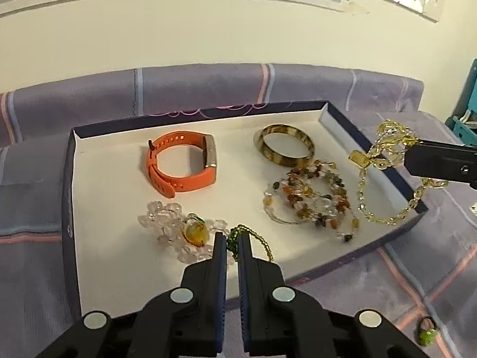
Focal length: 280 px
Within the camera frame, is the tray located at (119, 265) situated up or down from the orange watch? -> down
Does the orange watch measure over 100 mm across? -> no
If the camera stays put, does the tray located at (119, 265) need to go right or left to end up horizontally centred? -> right
